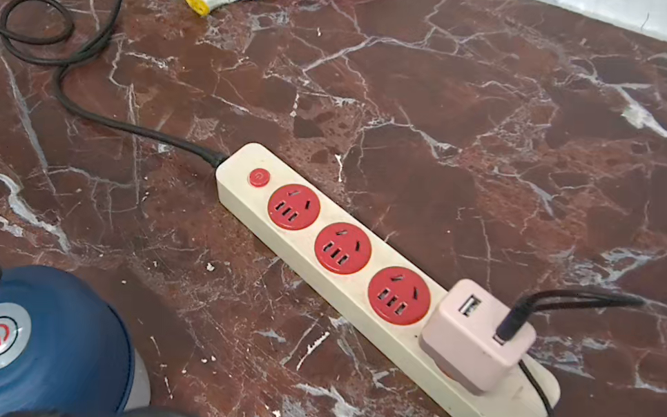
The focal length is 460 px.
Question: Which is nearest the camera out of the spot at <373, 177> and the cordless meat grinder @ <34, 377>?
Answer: The cordless meat grinder @ <34, 377>.

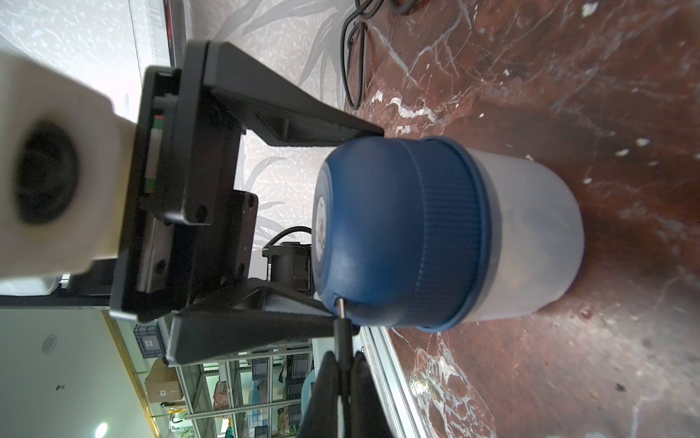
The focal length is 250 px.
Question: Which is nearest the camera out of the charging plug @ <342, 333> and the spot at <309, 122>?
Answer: The charging plug @ <342, 333>.

